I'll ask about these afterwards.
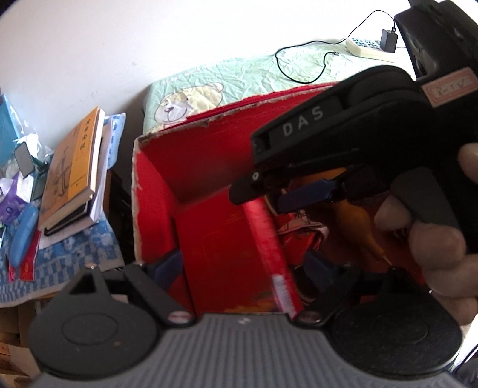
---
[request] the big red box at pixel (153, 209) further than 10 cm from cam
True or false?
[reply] true
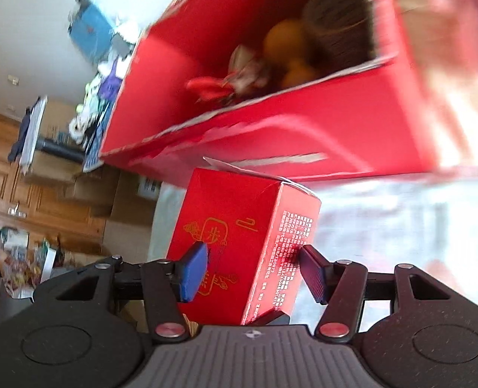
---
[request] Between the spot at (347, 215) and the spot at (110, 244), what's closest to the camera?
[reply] spot at (347, 215)
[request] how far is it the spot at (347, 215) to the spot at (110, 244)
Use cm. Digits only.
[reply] 243.0
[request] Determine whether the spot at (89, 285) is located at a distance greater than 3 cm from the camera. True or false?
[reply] true
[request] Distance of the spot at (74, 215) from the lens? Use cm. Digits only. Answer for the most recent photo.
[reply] 226.5
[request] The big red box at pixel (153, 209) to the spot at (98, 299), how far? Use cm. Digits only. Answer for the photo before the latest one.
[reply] 11.4
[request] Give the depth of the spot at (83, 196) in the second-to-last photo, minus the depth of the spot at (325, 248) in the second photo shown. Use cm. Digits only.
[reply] 6.3
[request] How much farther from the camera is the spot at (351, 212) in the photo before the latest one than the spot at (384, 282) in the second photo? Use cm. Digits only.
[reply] 13.3
